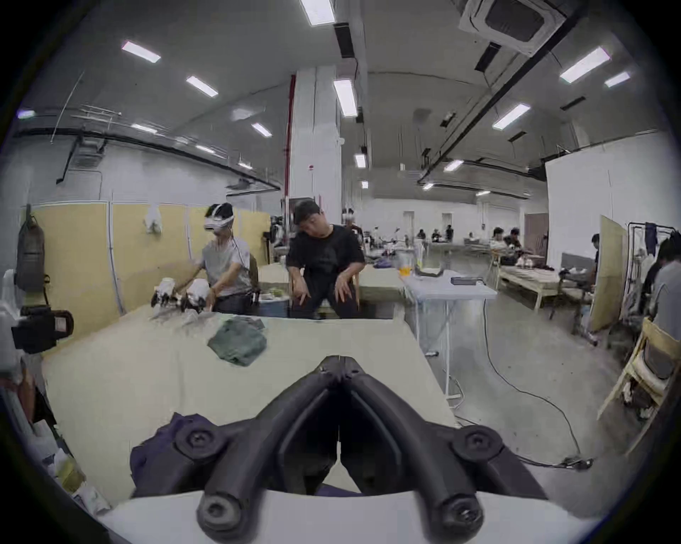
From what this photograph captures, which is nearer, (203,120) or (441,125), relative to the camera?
(203,120)

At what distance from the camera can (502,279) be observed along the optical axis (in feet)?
10.387

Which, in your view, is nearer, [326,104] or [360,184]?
[326,104]

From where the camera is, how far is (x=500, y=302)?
8.129 feet

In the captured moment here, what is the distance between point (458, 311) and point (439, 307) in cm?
35.9

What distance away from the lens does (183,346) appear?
71.7 centimetres

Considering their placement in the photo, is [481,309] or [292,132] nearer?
[481,309]

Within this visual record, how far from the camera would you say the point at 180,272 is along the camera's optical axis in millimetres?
1743

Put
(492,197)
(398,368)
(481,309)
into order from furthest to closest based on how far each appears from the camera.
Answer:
(492,197) → (481,309) → (398,368)

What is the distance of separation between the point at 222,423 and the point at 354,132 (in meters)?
8.922

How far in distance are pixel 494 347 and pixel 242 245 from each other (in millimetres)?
2390

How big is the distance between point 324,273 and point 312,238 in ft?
0.937

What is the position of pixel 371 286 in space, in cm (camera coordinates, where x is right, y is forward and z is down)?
(27.8, 182.3, 13.1)

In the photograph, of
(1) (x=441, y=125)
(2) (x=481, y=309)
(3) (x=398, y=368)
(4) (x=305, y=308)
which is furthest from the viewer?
(1) (x=441, y=125)

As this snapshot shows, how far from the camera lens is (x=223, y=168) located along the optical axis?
20.118 ft

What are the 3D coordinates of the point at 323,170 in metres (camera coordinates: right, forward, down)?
(-0.361, 3.846, -2.118)

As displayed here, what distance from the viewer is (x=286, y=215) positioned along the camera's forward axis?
3897 mm

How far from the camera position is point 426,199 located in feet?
27.609

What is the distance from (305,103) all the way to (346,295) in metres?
4.648

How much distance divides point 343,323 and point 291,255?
2.313 feet

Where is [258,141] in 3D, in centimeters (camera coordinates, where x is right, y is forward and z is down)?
(-348.0, 692.0, -554.2)

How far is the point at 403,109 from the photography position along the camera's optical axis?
5000mm

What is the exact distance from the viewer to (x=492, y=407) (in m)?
0.806
